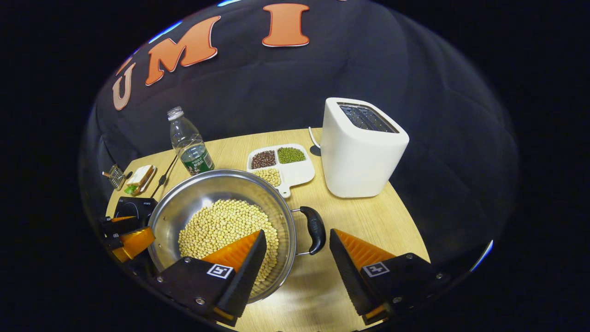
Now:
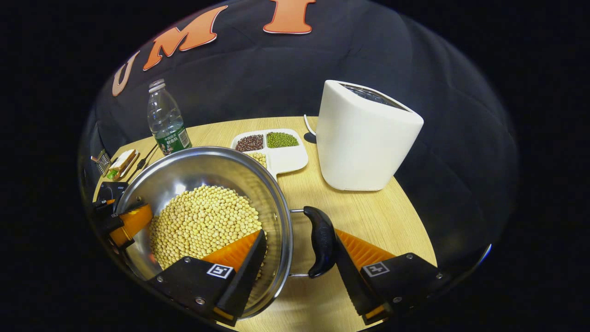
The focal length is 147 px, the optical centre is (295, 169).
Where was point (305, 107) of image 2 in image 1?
[309, 119]
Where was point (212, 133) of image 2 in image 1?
[227, 149]
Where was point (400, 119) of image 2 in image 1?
[386, 141]
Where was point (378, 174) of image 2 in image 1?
[372, 183]
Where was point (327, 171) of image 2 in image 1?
[330, 183]
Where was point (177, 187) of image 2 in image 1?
[206, 201]
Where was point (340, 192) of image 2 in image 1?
[342, 199]
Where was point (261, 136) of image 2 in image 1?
[272, 152]
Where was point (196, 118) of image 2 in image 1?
[209, 133]
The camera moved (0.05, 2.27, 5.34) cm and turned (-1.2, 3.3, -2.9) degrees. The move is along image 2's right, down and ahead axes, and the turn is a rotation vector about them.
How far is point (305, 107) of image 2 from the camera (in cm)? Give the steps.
Same point in image 1: (309, 119)
Lens distortion: too large to triangulate
Estimated depth ≈ 50.7 cm
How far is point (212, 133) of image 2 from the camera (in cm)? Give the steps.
Same point in image 1: (227, 149)
Lens distortion: too large to triangulate
Estimated depth ≈ 37.9 cm
